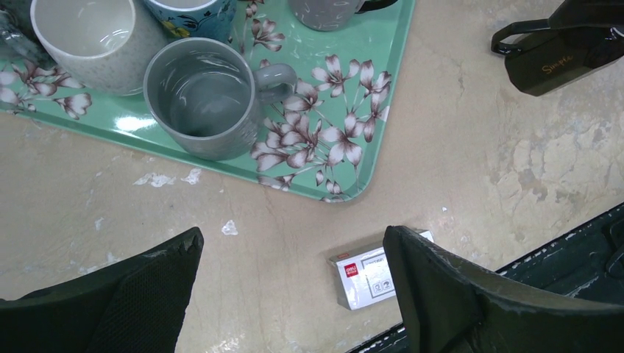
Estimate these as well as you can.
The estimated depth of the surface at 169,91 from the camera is 0.300 meters.
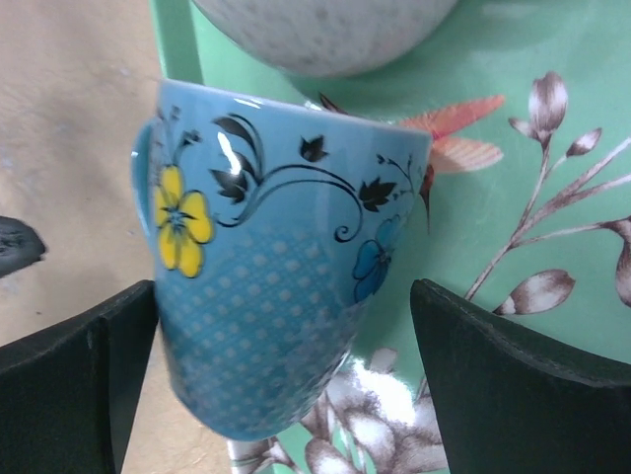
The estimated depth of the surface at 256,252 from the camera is 0.104 meters.
